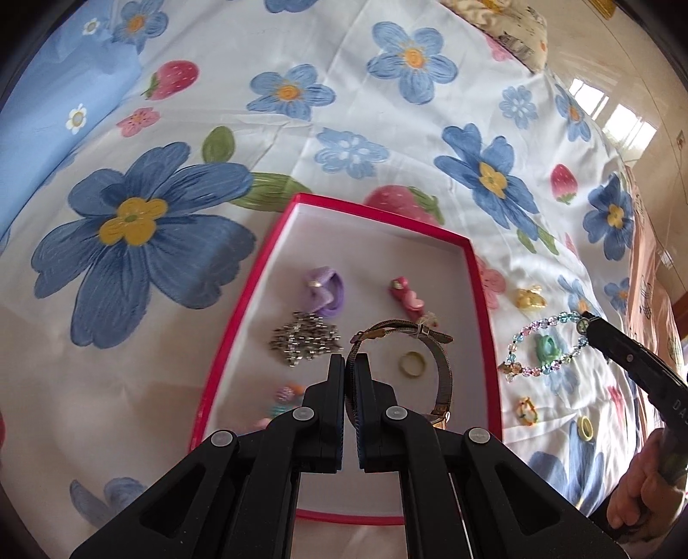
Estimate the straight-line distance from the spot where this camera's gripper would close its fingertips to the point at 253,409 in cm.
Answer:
8.8

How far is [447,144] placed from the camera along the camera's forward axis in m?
0.439

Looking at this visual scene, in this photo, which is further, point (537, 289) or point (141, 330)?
point (537, 289)

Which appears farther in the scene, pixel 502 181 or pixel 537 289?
pixel 502 181

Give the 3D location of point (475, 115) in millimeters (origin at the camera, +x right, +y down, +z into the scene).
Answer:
(259, -367, 404)

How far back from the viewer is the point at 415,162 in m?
0.388

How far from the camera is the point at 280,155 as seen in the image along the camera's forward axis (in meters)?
0.318

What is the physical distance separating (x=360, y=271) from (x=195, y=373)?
0.176 meters

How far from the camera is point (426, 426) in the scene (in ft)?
0.236

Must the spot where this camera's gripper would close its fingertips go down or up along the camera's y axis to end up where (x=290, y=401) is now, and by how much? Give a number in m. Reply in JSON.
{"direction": "down", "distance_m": 0.039}

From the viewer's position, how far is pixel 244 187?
272mm

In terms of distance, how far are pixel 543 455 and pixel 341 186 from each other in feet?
1.333

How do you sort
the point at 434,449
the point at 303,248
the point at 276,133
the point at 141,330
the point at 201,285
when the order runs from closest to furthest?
the point at 434,449 < the point at 141,330 < the point at 201,285 < the point at 303,248 < the point at 276,133

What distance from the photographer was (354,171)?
1.167 feet

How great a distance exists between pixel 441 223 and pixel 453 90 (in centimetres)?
31.1

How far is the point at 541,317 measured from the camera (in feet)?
1.005

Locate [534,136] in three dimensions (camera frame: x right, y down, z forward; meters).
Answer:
(0.437, -0.372, 0.426)

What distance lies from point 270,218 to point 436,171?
297 millimetres

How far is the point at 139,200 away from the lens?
8.52 inches

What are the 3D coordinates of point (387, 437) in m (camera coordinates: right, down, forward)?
(0.012, 0.043, 0.071)

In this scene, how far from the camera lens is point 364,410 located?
8.1 cm

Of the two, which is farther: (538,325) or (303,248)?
(538,325)

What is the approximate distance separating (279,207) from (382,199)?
0.454 ft

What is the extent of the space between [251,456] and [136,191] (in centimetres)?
31.9

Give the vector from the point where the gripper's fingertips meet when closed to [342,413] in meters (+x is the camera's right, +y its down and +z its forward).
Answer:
(-0.002, 0.005, -0.047)

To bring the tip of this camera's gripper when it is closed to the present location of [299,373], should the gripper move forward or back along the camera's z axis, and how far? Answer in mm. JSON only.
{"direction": "forward", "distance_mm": 61}

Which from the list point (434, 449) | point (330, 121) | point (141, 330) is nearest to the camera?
point (434, 449)
